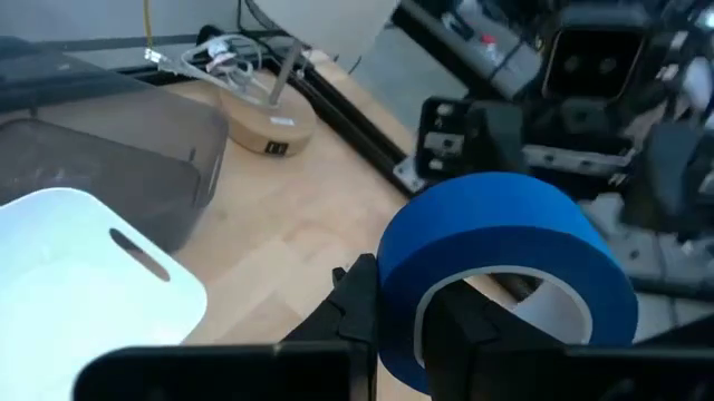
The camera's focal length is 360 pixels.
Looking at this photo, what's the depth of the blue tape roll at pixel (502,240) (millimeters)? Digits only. 73
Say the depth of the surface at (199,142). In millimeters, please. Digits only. 393
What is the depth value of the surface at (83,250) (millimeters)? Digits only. 277
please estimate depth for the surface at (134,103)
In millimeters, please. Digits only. 361
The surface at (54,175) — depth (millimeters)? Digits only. 327
